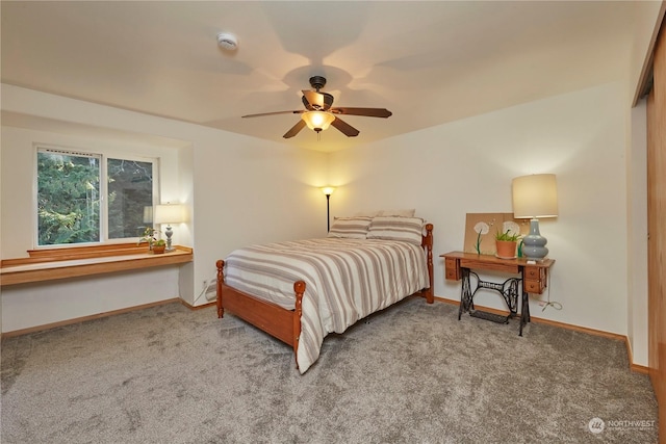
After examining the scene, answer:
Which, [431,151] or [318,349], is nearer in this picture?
[318,349]

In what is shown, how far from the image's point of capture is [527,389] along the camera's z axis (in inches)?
71.8

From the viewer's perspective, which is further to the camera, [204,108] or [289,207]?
[289,207]

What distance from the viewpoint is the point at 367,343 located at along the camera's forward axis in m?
2.49

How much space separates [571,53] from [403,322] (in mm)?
2661

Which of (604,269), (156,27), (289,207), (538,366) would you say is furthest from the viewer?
(289,207)

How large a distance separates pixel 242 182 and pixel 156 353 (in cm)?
232

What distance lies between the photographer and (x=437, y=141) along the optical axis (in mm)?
3684

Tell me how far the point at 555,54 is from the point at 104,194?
4713 millimetres

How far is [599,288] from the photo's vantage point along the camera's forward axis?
8.50 ft

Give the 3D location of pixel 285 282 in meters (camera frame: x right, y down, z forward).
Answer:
(-0.39, 0.50, 2.31)

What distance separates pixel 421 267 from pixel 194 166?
10.1ft

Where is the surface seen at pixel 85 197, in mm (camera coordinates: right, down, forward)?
(-2911, -294, 3320)

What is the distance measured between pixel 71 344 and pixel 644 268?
4.64 m

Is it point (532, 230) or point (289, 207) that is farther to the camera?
point (289, 207)

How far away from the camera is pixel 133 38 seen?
186cm

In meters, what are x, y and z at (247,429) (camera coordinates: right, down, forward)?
(-0.46, 1.13, 1.52)

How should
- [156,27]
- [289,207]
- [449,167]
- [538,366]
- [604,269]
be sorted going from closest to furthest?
[156,27] → [538,366] → [604,269] → [449,167] → [289,207]

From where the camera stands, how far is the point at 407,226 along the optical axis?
353cm

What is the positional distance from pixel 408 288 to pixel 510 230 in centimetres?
127

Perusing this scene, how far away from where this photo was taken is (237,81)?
2410mm

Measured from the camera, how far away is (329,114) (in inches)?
88.0

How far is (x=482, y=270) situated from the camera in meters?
3.31
